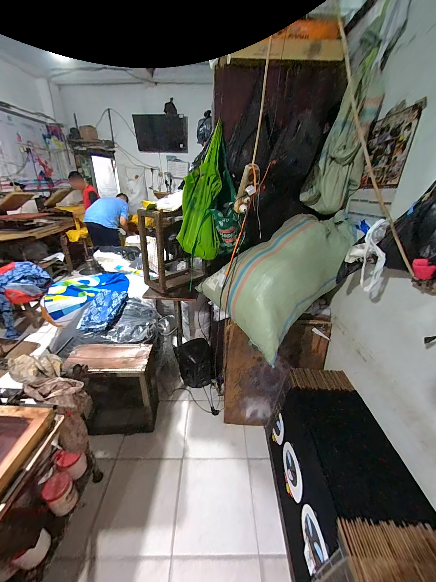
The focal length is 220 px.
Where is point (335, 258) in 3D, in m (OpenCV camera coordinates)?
(0.607, -0.166, 1.161)

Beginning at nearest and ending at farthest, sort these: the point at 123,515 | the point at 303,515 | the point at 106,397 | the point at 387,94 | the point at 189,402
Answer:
the point at 303,515, the point at 387,94, the point at 123,515, the point at 106,397, the point at 189,402

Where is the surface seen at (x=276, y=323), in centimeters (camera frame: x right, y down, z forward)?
(26.9, 15.0, 103.4)

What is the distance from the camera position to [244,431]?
1.532 metres

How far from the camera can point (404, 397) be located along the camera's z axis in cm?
83.1

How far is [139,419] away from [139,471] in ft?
0.927

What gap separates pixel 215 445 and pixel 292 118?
193.5cm

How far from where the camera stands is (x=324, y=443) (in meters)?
0.935

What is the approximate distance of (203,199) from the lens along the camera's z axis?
1.217 meters

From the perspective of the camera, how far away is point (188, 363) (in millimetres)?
1754

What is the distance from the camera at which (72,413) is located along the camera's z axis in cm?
92.0

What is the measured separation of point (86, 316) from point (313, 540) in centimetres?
169.9

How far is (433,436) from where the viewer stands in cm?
73.0

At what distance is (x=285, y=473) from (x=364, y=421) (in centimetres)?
49.9

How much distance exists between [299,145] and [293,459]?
158.5 cm

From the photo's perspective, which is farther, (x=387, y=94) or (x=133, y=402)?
(x=133, y=402)

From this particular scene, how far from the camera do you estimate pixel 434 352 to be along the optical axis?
2.429 feet

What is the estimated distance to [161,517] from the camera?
1.166 m

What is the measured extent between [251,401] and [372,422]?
28.37 inches

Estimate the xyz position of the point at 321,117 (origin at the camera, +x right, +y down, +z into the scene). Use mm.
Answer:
(508, -854, 1104)

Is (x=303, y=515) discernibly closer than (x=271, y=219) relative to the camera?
Yes

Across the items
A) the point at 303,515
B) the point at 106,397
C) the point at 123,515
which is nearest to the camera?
the point at 303,515

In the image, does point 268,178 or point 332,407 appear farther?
point 268,178
